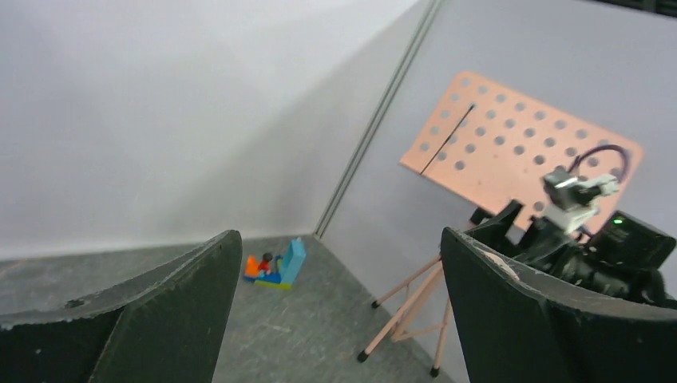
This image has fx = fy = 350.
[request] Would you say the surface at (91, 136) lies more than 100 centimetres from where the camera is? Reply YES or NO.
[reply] NO.
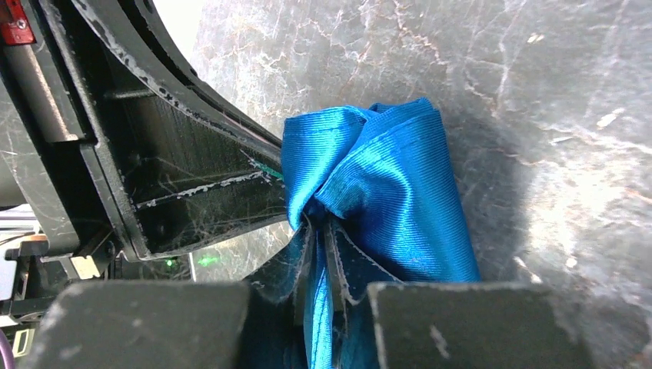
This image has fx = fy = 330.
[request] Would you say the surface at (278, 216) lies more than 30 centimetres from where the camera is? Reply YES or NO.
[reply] NO.
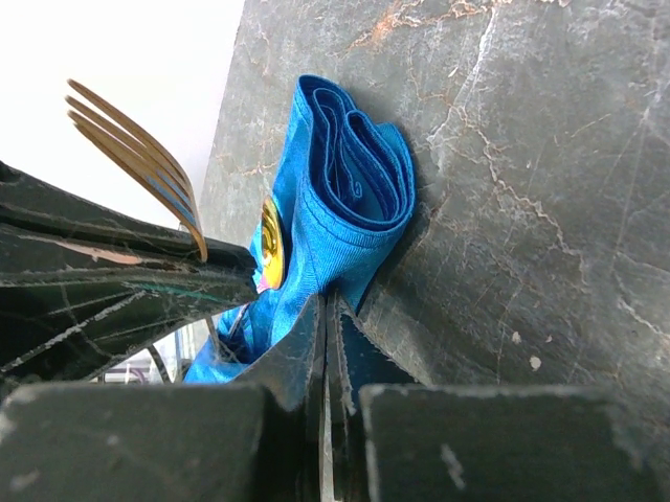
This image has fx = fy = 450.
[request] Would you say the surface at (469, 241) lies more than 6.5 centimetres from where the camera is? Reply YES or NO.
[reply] YES.
